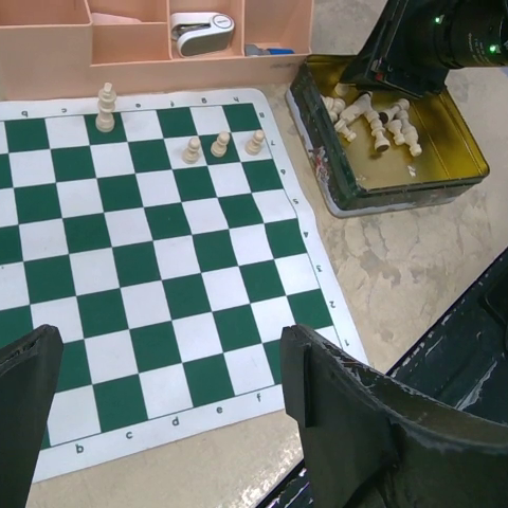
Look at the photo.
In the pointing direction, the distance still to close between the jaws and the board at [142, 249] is 0.20 metres.
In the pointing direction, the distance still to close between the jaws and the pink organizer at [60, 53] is 0.32 metres.
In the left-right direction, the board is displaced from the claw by 0.04 metres to the left.
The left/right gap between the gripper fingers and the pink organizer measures 0.12 metres to the left.
